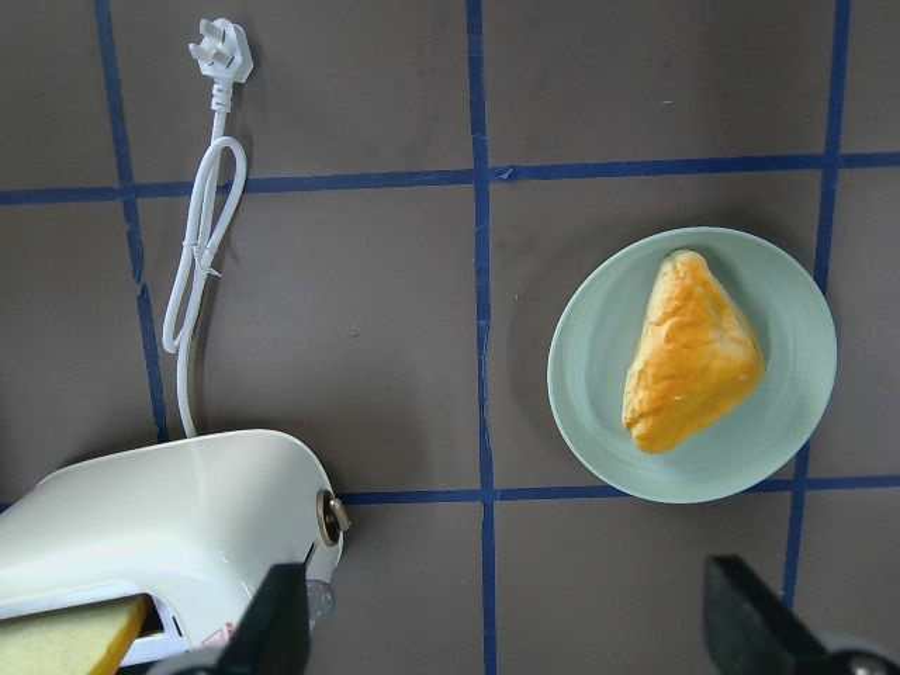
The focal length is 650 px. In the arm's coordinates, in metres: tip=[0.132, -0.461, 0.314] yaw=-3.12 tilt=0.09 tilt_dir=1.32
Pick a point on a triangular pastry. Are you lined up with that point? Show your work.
Triangular pastry: at (698, 364)
Where the gripper would land: (481, 339)
Offset right in the image ≈ 0.139 m
Offset up in the image ≈ -0.009 m
Image right, in the arm's axes = (cos(yaw), sin(yaw)) = (cos(-3.12), sin(-3.12)) = (-1.000, -0.022)
Image up, in the arm's axes = (-sin(yaw), cos(yaw)) = (0.022, -1.000)
Move = offset right × image right + offset up × image up = 0.139 × (-1.000, -0.022) + (-0.009) × (0.022, -1.000) = (-0.139, 0.006) m
Goal = tip + move = (0.132, -0.461) + (-0.139, 0.006) = (-0.007, -0.455) m
Length of the move = √((-0.139)² + 0.006²) = 0.139 m
Lined up (within 0.02 m)? 0.139 ≥ 0.02, so no
